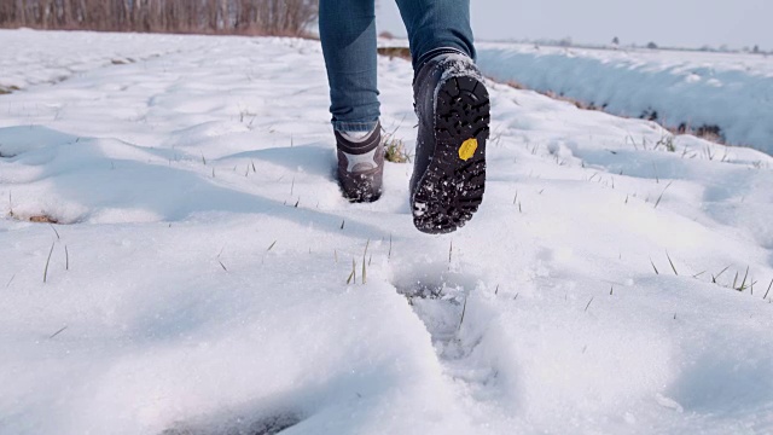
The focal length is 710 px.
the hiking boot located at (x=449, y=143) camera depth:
106.4 cm
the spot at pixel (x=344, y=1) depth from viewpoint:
131.8 cm
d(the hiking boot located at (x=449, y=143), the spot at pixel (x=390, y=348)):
33.6 cm
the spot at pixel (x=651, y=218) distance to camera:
146.1 cm
